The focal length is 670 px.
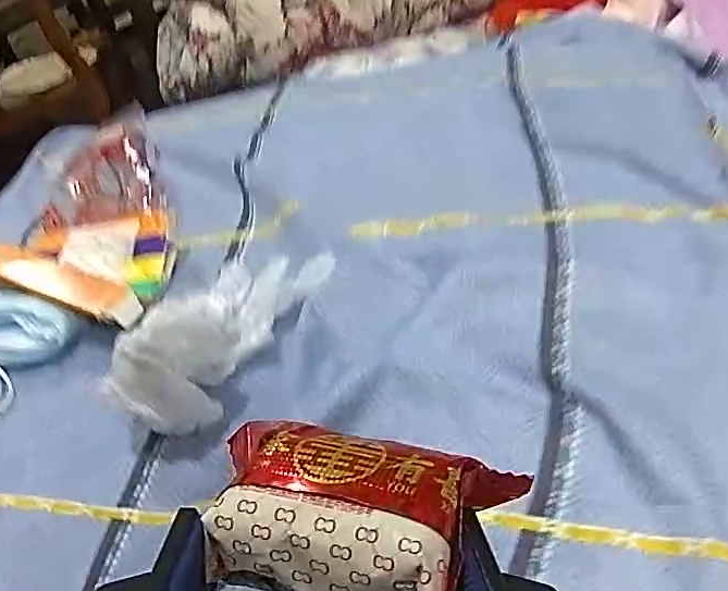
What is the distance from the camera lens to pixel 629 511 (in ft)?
0.552

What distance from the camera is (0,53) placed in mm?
2195

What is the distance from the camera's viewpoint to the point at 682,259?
0.780 feet

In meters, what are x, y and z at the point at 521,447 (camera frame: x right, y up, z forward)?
(0.047, -0.045, 0.192)

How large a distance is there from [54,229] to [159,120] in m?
0.167

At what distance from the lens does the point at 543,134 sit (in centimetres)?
33.0

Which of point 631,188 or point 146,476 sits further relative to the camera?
point 631,188

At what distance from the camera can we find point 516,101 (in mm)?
367

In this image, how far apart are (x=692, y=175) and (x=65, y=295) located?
286mm

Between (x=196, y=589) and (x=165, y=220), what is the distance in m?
0.250

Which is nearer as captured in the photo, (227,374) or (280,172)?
(227,374)

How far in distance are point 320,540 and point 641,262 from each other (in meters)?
0.186

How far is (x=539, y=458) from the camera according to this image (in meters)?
0.188

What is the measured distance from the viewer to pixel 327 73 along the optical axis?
3.043 ft

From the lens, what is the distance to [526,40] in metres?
0.450

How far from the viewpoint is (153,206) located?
0.358 metres

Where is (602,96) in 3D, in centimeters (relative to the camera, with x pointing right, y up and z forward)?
(13.5, 11.5, 35.2)

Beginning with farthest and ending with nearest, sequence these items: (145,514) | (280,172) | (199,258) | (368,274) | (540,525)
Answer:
(280,172), (199,258), (368,274), (145,514), (540,525)

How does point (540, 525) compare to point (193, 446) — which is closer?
point (540, 525)

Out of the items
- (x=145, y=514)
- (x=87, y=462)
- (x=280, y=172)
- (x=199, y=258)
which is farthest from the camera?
(x=280, y=172)

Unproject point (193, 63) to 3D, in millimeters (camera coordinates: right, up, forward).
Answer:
(-274, 384, 1027)

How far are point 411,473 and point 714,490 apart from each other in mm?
106

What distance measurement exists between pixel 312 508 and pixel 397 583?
0.063 feet
